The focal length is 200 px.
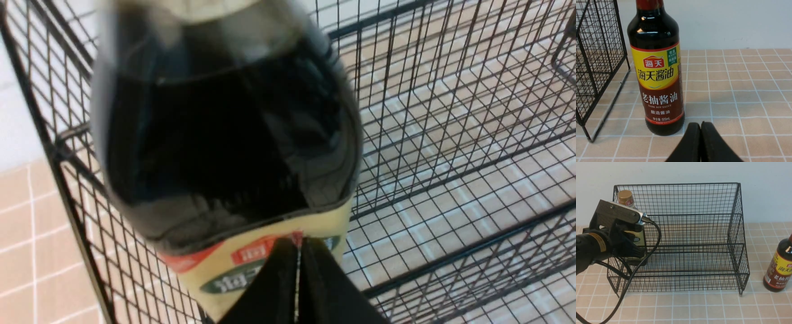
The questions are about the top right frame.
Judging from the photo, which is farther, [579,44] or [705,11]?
[705,11]

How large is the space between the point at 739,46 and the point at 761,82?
0.601 ft

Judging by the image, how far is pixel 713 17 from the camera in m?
0.557

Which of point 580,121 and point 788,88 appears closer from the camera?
point 580,121

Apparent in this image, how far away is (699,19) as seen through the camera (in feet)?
1.849

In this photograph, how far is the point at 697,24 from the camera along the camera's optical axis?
22.51 inches

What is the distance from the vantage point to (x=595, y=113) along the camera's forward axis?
0.398 m

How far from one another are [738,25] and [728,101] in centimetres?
26.2

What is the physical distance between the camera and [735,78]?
47.5 centimetres

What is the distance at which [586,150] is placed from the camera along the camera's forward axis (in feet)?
1.072

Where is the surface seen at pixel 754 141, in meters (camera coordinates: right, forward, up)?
(0.111, 0.316, -0.095)

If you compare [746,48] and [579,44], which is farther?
[746,48]

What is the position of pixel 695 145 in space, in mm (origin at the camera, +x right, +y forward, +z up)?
(5, 88, -28)

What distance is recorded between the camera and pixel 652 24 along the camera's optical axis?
9.48 inches

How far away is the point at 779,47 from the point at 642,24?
0.487 m

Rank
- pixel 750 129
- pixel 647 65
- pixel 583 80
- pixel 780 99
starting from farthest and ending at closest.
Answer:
pixel 583 80 > pixel 780 99 > pixel 750 129 > pixel 647 65

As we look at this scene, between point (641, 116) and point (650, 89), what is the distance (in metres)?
0.119

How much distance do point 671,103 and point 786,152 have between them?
0.610 feet

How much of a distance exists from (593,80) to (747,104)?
0.924 feet

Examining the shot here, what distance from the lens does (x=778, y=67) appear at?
505 millimetres

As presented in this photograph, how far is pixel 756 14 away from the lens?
547 mm

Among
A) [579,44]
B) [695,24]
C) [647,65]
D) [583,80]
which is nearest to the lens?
[647,65]

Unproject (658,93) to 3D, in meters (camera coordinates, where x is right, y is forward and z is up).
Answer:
(-0.035, 0.287, -0.017)
